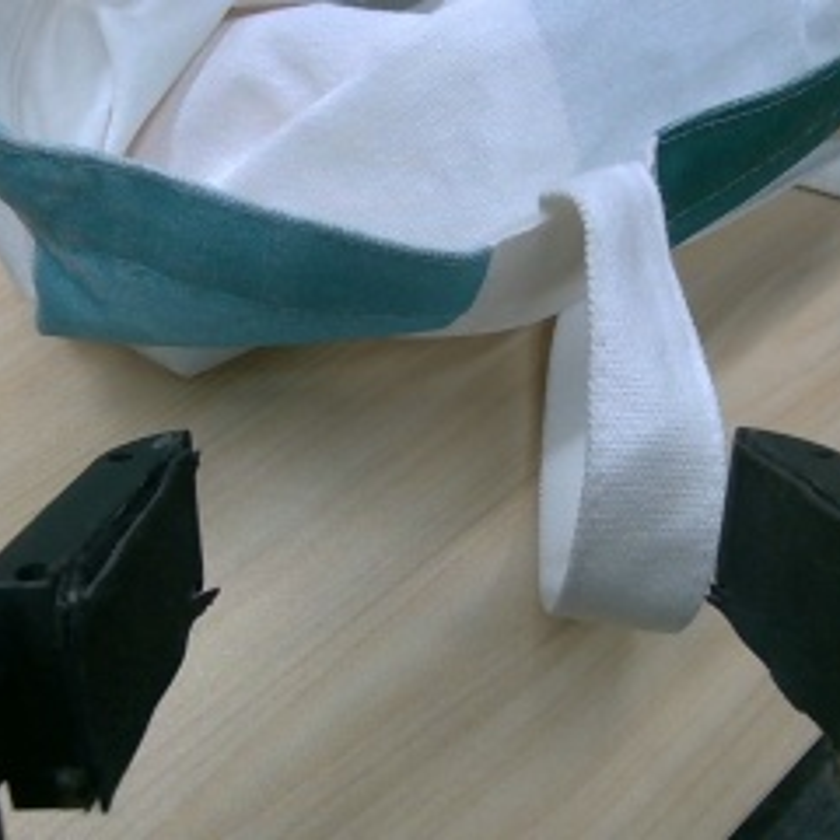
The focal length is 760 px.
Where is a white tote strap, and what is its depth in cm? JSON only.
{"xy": [631, 428], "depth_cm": 11.9}
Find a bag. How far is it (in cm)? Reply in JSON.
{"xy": [281, 173], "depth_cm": 17.1}
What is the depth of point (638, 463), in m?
0.120
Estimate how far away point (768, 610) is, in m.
0.089
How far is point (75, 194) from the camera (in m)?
0.132
